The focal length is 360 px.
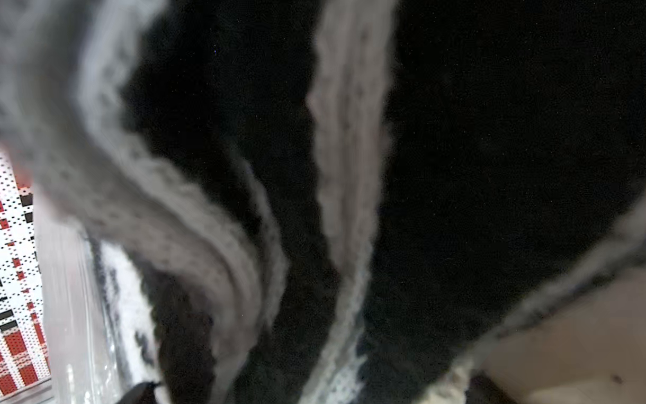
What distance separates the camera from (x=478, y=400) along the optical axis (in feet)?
0.285

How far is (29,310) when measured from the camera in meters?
0.573

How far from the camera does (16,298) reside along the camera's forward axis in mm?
537

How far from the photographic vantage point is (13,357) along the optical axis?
61.8 centimetres
